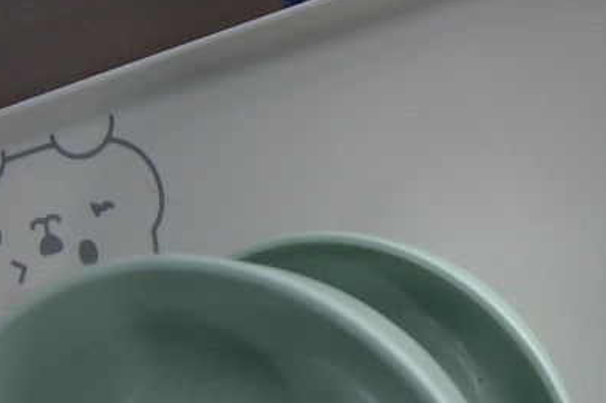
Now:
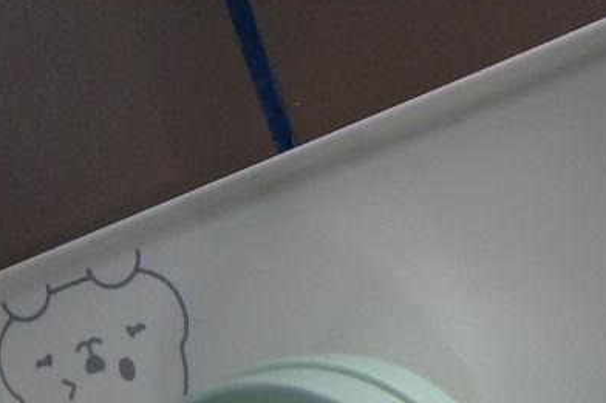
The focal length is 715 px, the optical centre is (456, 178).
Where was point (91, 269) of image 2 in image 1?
[55, 135]
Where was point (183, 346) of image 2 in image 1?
[155, 229]
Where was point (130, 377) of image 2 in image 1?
[91, 261]
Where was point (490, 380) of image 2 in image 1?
[511, 289]
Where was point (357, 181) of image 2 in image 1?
[375, 49]
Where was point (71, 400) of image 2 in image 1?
[20, 284]
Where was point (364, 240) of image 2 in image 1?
[377, 118]
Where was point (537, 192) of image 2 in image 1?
[588, 73]
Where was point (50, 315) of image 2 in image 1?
[3, 186]
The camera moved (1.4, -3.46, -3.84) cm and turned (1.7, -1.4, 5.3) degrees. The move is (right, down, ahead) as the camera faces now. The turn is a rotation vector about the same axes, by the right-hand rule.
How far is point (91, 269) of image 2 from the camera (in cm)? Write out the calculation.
In image 1: (55, 135)
Lens distortion: small
Without the rotation = (55, 135) rotated by (-1.7, 1.4, -5.3) degrees = (77, 193)
Shift in y = 193 - 269 = -76 px
Pixels from centre = 193 - 178 = 15 px
Depth = (focal length · move down - pixels from centre · move ahead) / shift = (715 · (-3.46) - 15 · (-3.84)) / (-76) = (-2473.9 - (-57.6)) / (-76) = -2416.3 / (-76) = 31.8 cm
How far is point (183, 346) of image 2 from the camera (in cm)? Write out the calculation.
In image 1: (155, 229)
Lens distortion: small
Without the rotation = (155, 229) rotated by (-1.7, 1.4, -5.3) degrees = (181, 276)
Shift in y = 276 - 346 = -70 px
Pixels from centre = 276 - 178 = 98 px
Depth = (focal length · move down - pixels from centre · move ahead) / shift = (715 · (-3.46) - 98 · (-3.84)) / (-70) = (-2473.9 - (-376.32)) / (-70) = -2097.58 / (-70) = 30.0 cm
